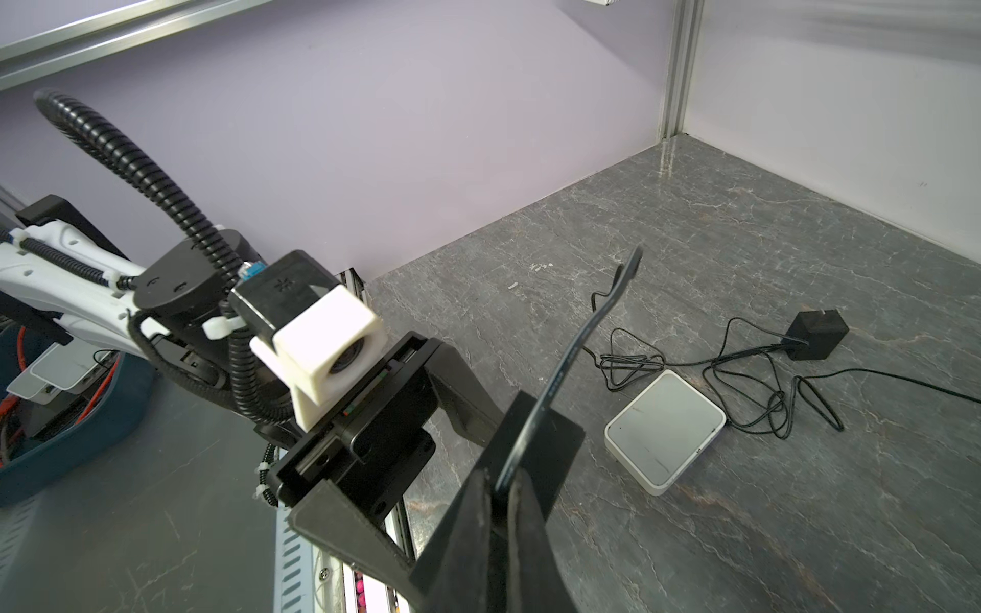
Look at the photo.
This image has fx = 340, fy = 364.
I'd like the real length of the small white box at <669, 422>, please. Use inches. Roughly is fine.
4 in
